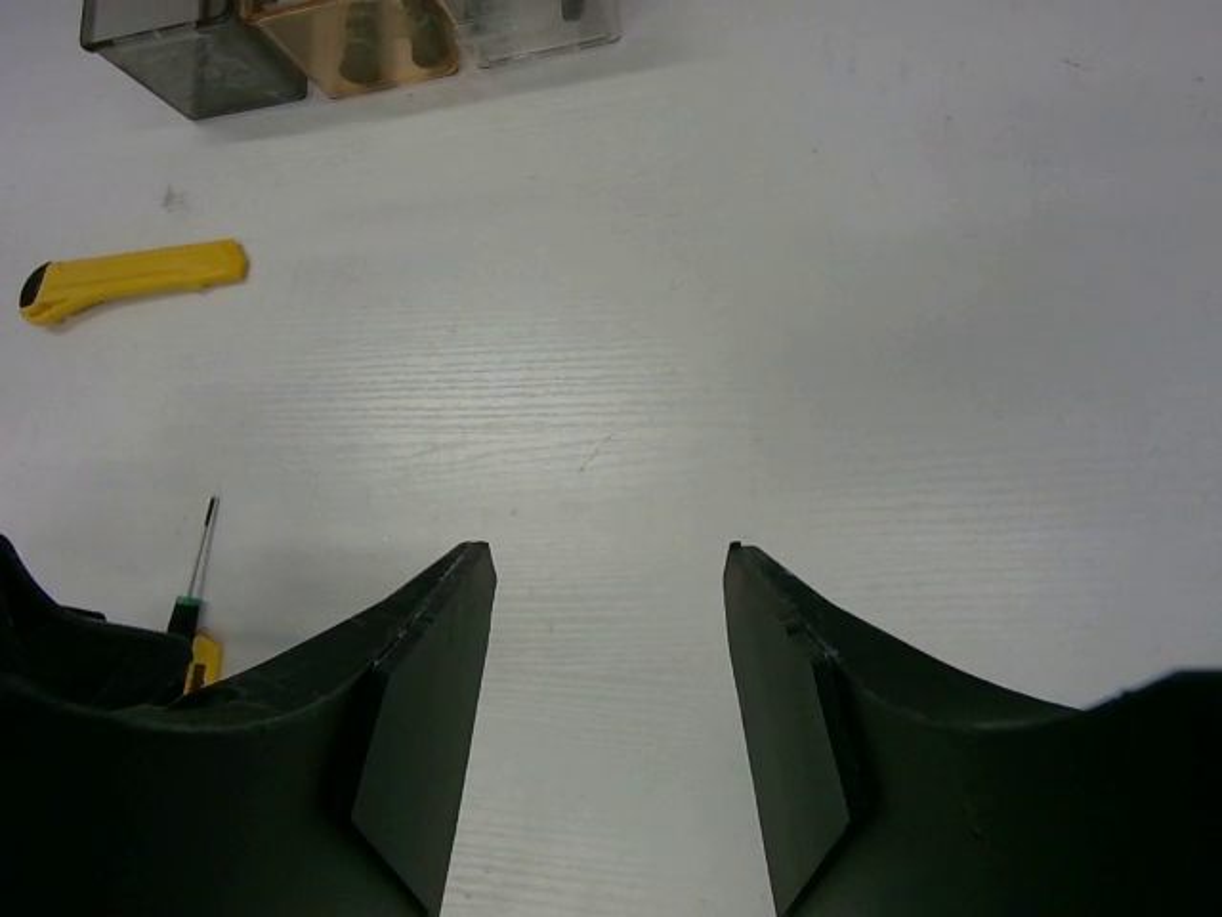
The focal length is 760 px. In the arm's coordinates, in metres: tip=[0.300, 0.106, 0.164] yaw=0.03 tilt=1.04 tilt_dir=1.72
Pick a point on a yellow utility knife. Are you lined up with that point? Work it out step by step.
Yellow utility knife: pixel (130, 279)
Going straight down, the gripper lands at: (695, 575)
Offset right in the picture ≈ -0.284 m
Offset up in the picture ≈ 0.152 m
Picture right, in the arm's axes = (cos(yaw), sin(yaw)) = (cos(0.03), sin(0.03)) = (1.000, 0.030)
Picture up, in the arm's axes = (-sin(yaw), cos(yaw)) = (-0.030, 1.000)
Move = offset right × picture right + offset up × picture up = -0.284 × (1.000, 0.030) + 0.152 × (-0.030, 1.000) = (-0.289, 0.143) m
New position = tip + move = (0.300, 0.106) + (-0.289, 0.143) = (0.011, 0.249) m
Distance to move = √((-0.289)² + 0.143²) = 0.322 m
Lined up (within 0.02 m)? 0.322 ≥ 0.02, so no
